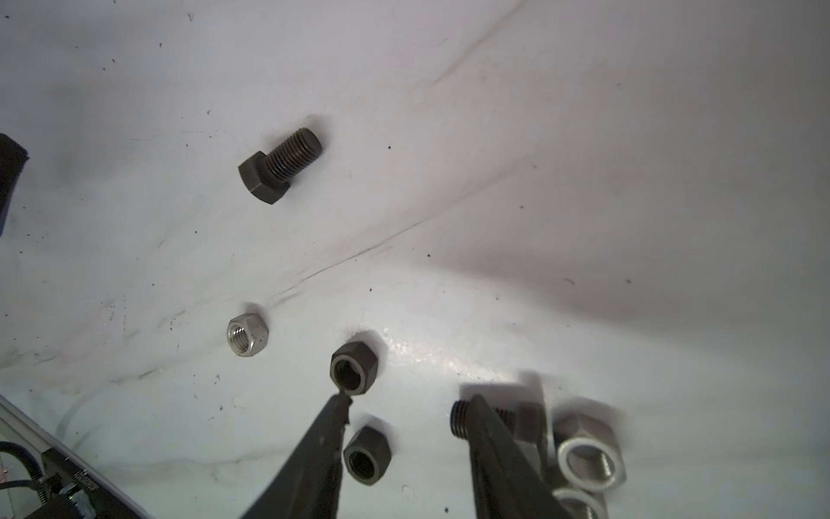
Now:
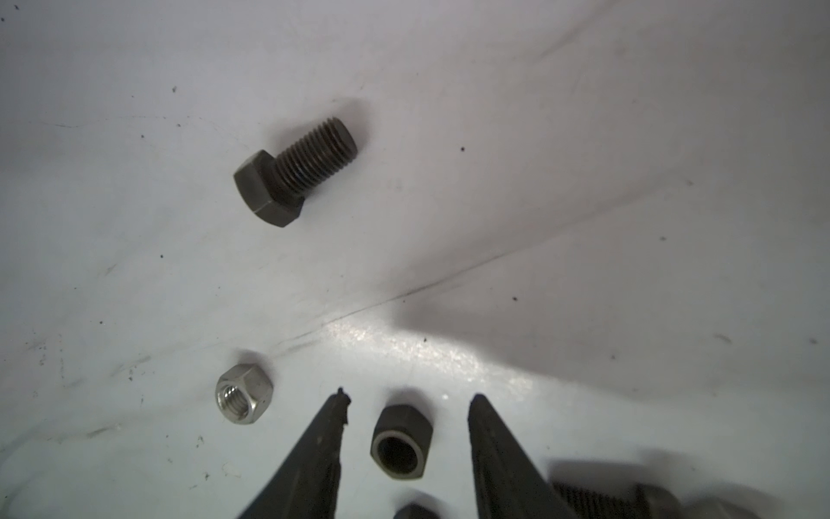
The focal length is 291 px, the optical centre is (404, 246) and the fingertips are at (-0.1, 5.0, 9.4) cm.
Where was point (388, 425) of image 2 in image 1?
[341, 351]
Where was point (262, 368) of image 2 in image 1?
[261, 316]
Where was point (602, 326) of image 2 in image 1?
[488, 275]
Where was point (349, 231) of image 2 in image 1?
[318, 208]
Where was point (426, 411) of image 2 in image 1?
[373, 346]
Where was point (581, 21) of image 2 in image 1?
[458, 59]
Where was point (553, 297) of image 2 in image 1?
[454, 254]
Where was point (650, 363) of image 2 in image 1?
[522, 303]
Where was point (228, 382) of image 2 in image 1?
[236, 323]
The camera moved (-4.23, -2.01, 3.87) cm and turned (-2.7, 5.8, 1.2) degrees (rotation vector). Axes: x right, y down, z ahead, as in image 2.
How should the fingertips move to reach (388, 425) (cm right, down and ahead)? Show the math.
Same point in image 1: (341, 351)
Lens distortion: small
Without the rotation = (341, 351) rotated by (2.7, -5.8, -1.2) degrees = (313, 340)
Parallax in y = 340 - 425 = -85 px
Pixels from centre = 340 - 246 = 94 px
Depth = (focal length · move down - pixels from centre · move ahead) / parallax = (291 · (-2.01) - 94 · 3.87) / (-85) = (-584.91 - 363.78) / (-85) = -948.69 / (-85) = 11.2 cm
Right of the camera ≈ -0.6 cm
Down from the camera ≈ 6.5 cm
Offset = (right, down, depth) - fingertips = (-0.6, 6.5, 11.2) - (-0.1, 5.0, 9.4) = (-0.5, 1.5, 1.8) cm
If I closed now, would that point be between the fingertips? no
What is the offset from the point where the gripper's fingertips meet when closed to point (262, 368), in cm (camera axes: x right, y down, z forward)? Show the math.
Same point in image 1: (261, 316)
Lens distortion: small
Without the rotation = (261, 316) rotated by (2.7, -5.8, -1.2) degrees = (226, 309)
Parallax in y = 309 - 368 = -59 px
Pixels from centre = 309 - 246 = 63 px
Depth = (focal length · move down - pixels from centre · move ahead) / parallax = (291 · (-2.01) - 63 · 3.87) / (-59) = (-584.91 - 243.81) / (-59) = -828.72 / (-59) = 14.0 cm
Right of the camera ≈ -6.9 cm
Down from the camera ≈ 5.6 cm
Offset = (right, down, depth) - fingertips = (-6.9, 5.6, 14.0) - (-0.1, 5.0, 9.4) = (-6.8, 0.6, 4.6) cm
If I closed now, would that point be between the fingertips? no
